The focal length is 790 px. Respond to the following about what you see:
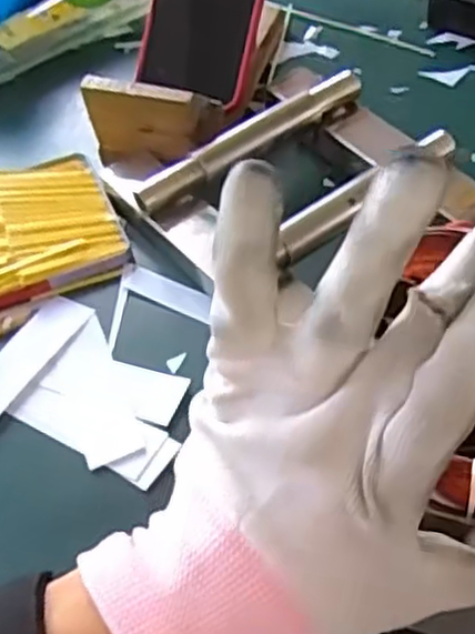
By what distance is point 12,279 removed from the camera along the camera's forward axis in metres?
0.52

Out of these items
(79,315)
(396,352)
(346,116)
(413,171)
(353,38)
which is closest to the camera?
(413,171)

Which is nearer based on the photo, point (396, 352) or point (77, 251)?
point (396, 352)

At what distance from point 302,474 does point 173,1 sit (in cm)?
46.8

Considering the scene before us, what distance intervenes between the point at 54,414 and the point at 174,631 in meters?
0.26

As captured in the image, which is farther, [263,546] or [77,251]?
[77,251]

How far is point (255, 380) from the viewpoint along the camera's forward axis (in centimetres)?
22.9

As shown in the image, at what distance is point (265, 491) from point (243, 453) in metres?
0.01

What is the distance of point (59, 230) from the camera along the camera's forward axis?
1.816ft

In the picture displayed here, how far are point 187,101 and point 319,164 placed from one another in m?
0.11

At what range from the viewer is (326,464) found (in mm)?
218

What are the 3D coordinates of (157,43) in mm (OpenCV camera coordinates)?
(-56, -191, 597)

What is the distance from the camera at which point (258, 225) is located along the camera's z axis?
21.2cm

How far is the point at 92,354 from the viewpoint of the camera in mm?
485

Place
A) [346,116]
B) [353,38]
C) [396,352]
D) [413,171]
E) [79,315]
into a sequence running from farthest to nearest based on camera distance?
1. [353,38]
2. [346,116]
3. [79,315]
4. [396,352]
5. [413,171]

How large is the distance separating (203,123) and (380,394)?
0.38m

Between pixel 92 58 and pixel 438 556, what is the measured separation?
1.911 feet

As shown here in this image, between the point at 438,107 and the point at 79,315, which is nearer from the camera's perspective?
the point at 79,315

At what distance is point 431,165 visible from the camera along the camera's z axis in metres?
0.18

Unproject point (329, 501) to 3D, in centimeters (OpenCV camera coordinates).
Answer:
(2.6, 5.1, 21.6)

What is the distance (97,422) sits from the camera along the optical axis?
45.1 centimetres

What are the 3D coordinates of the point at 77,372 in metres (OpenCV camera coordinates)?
(-0.095, 0.034, 0.478)

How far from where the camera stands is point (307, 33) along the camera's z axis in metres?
0.67
